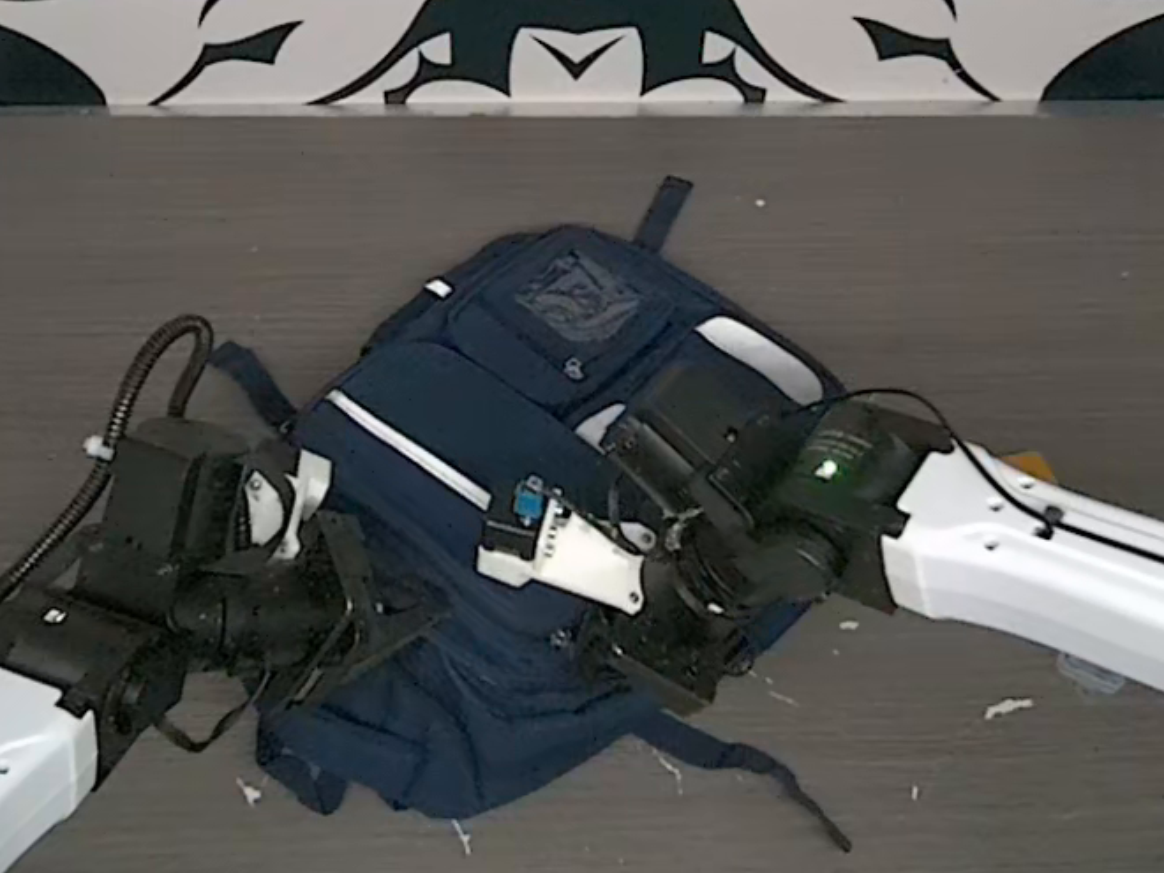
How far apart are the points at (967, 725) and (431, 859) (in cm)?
36.0
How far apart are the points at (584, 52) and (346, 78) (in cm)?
22.7
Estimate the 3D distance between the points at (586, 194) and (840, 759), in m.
0.505
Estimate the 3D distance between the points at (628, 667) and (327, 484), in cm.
21.9
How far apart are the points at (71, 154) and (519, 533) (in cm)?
73.9
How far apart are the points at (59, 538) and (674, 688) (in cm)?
31.7
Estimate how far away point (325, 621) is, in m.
0.707
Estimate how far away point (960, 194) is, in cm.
122.8
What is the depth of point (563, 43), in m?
1.242
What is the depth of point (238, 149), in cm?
125.5
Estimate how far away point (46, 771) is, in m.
0.545
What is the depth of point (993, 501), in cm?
54.9
